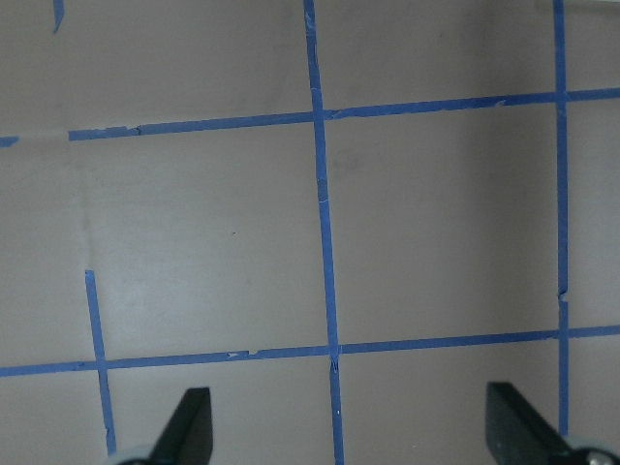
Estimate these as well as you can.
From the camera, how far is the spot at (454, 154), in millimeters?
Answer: 448 mm
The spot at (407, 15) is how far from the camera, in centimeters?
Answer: 43.3 cm
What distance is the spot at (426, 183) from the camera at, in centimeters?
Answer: 45.2 cm
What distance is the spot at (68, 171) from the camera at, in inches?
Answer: 17.9 in
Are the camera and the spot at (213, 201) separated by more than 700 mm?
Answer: no
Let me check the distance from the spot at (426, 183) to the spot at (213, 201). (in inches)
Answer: 8.5 in
